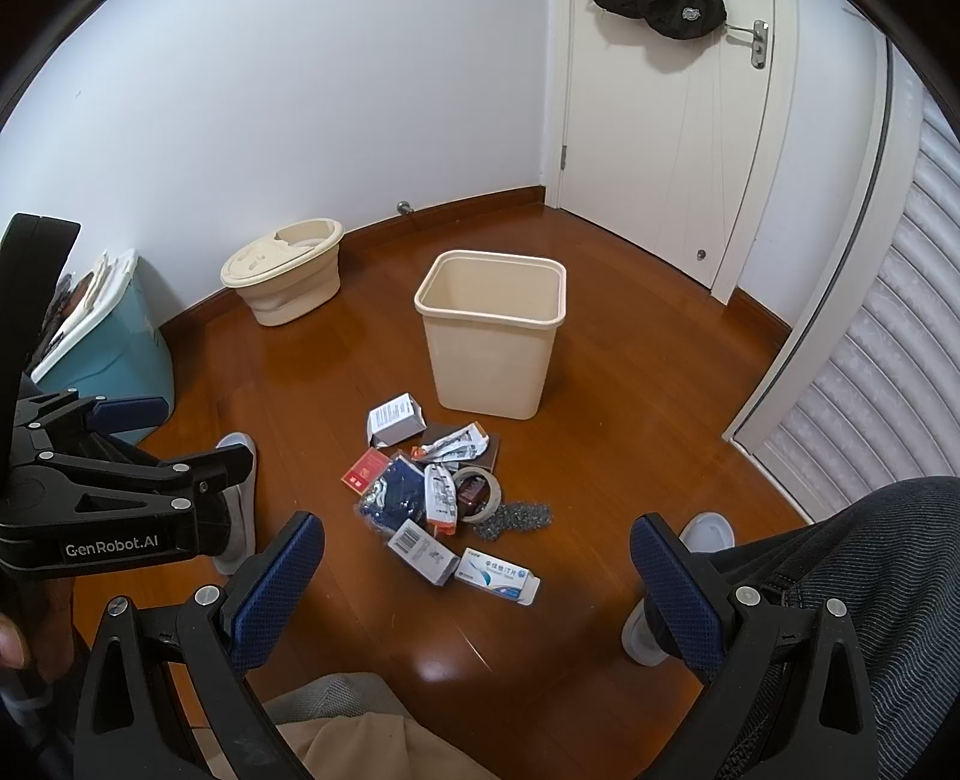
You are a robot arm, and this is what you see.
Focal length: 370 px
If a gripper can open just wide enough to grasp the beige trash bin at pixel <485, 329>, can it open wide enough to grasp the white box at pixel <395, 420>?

Yes.

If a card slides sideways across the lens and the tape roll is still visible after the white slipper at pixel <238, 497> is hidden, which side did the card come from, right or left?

Left.

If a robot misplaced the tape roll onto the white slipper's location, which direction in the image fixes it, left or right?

Right.

